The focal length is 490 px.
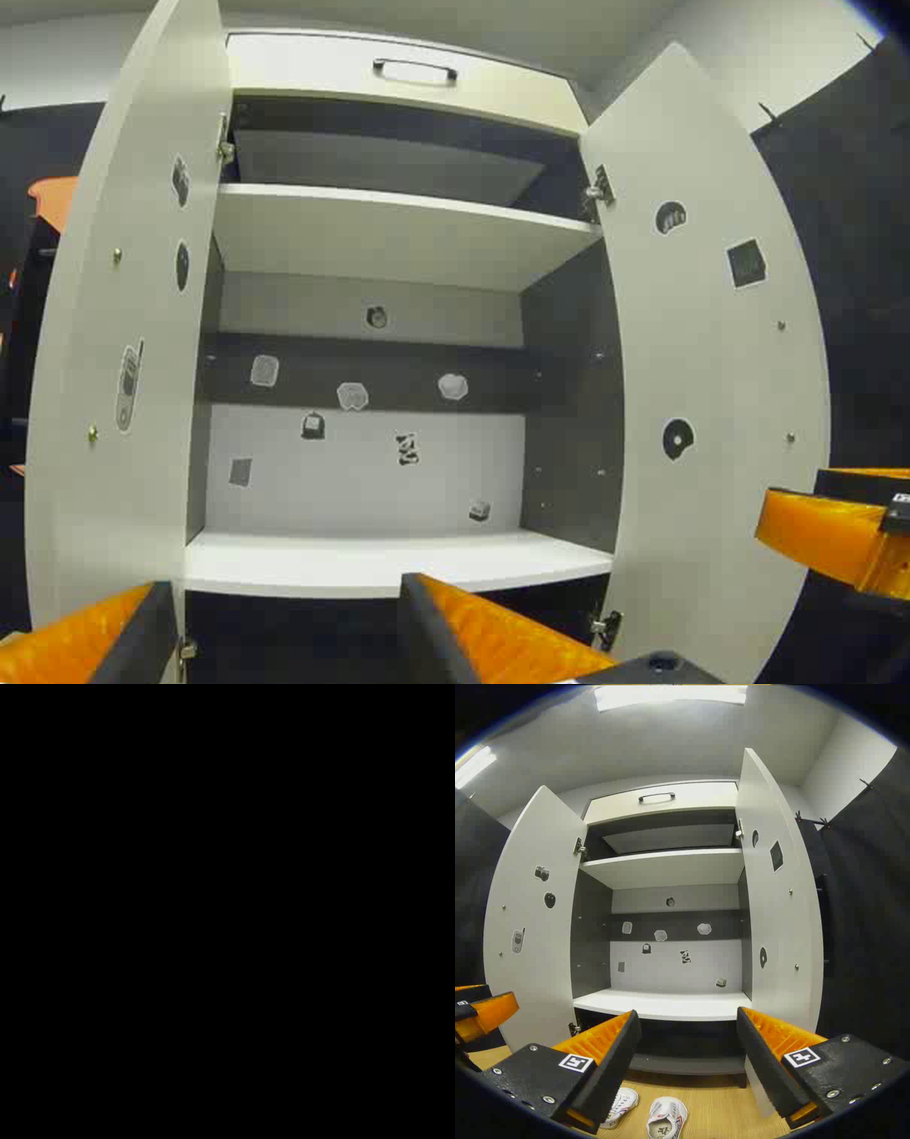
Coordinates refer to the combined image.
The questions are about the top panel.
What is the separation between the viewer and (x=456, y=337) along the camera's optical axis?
744mm

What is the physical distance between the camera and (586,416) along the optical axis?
1.979 feet

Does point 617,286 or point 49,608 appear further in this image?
point 617,286

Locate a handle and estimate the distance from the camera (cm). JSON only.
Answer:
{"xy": [415, 71], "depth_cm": 56.0}

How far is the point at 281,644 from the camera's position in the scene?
56.2cm

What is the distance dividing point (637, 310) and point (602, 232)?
0.436 ft

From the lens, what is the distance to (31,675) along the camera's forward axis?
0.05 metres

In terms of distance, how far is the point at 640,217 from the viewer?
0.51m

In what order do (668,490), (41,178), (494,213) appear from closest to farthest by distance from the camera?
(668,490)
(494,213)
(41,178)

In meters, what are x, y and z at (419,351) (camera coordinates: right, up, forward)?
(-0.051, -0.016, 0.719)

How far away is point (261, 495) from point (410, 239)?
1.461 feet

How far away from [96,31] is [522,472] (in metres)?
1.84

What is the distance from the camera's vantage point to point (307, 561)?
0.46 m

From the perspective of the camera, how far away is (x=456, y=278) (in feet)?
2.38

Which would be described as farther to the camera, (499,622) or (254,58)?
(254,58)

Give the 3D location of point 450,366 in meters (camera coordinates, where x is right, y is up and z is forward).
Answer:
(-0.006, -0.042, 0.733)

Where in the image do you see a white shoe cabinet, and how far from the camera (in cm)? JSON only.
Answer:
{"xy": [379, 236], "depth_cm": 57.5}

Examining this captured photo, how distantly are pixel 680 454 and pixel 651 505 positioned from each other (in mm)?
70

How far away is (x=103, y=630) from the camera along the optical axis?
0.260 ft
